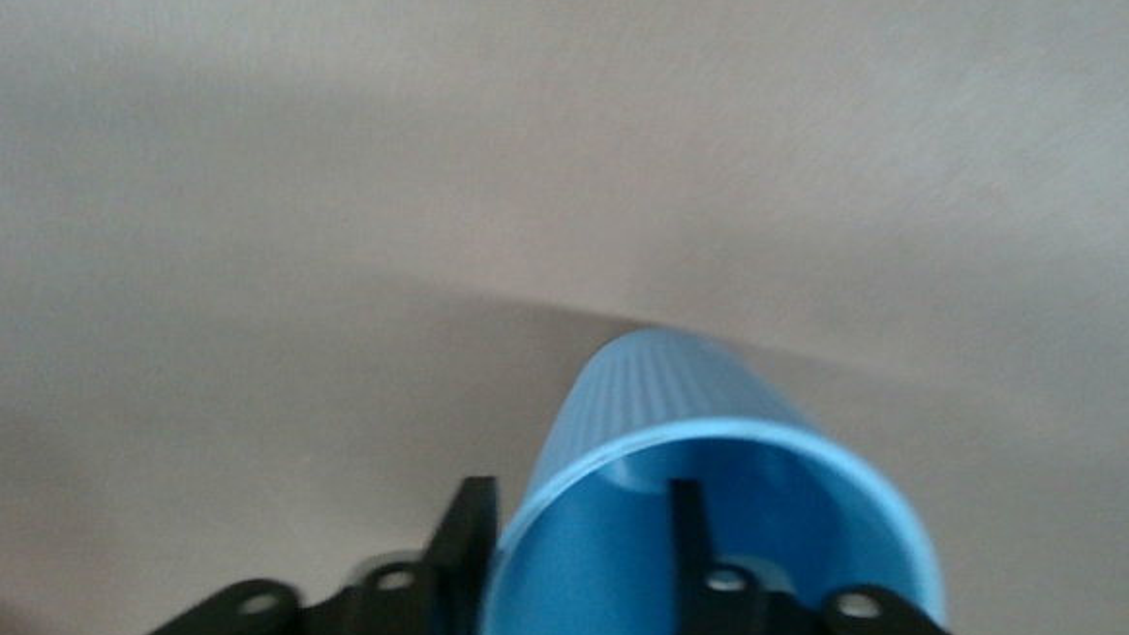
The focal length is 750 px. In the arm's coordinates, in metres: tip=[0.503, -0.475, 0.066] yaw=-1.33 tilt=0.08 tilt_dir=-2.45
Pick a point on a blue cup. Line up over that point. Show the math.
Blue cup: at (578, 612)
Going straight down, the gripper lands at: (581, 486)
Error right in the picture ≈ 0.000 m
Error up in the picture ≈ -0.012 m
Picture right, in the arm's axes = (cos(yaw), sin(yaw)) = (cos(-1.33), sin(-1.33)) = (0.238, -0.971)
Picture up, in the arm's axes = (-sin(yaw), cos(yaw)) = (0.971, 0.238)
Move = error right · picture right + error up · picture up = 0.000 · (0.238, -0.971) + (-0.012) · (0.971, 0.238) = (-0.012, -0.003) m
Target = tip + move = (0.503, -0.475) + (-0.012, -0.003) = (0.491, -0.478) m
Distance to move = √((-0.012)² + (-0.003)²) = 0.012 m
Lined up to begin with (within 0.02 m)? 0.012 < 0.02, so yes
